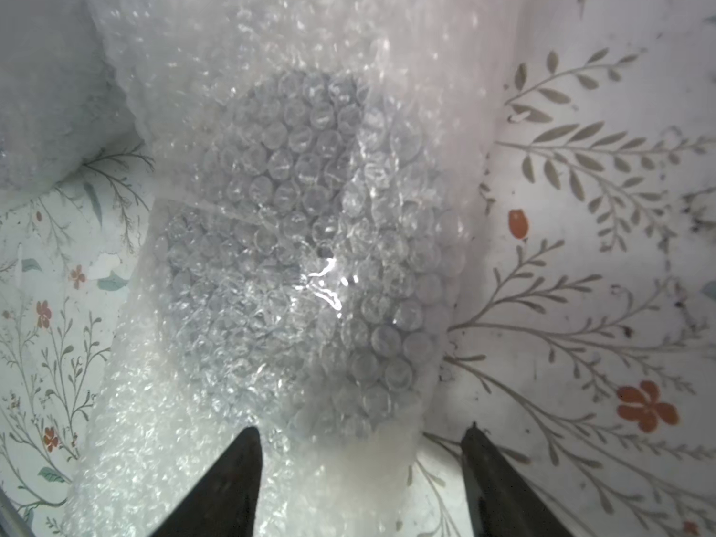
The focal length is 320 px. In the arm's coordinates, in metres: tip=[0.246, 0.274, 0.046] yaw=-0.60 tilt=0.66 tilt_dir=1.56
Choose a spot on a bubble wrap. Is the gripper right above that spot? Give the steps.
Bubble wrap: at (17, 106)
Where the gripper would land: (397, 412)
Error right in the image ≈ -0.168 m
Error up in the image ≈ 0.124 m
Image right, in the arm's axes = (cos(yaw), sin(yaw)) = (cos(-0.60), sin(-0.60)) = (0.825, -0.565)
Image up, in the arm's axes = (-sin(yaw), cos(yaw)) = (0.565, 0.825)
Move = error right · image right + error up · image up = -0.168 · (0.825, -0.565) + 0.124 · (0.565, 0.825) = (-0.069, 0.197) m
Goal = tip + move = (0.246, 0.274) + (-0.069, 0.197) = (0.177, 0.471) m
Length of the move = √((-0.069)² + 0.197²) = 0.209 m
Lined up (within 0.02 m)? 0.209 ≥ 0.02, so no
